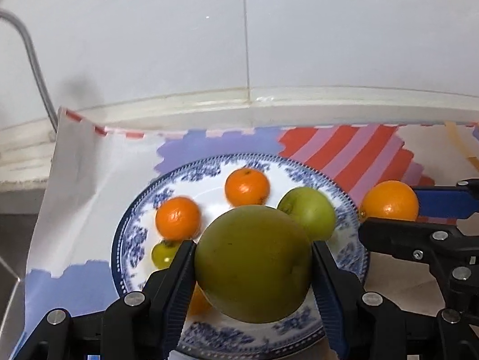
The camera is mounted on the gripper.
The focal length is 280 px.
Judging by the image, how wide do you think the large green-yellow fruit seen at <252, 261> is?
44 mm
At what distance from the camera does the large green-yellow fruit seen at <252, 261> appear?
89 mm
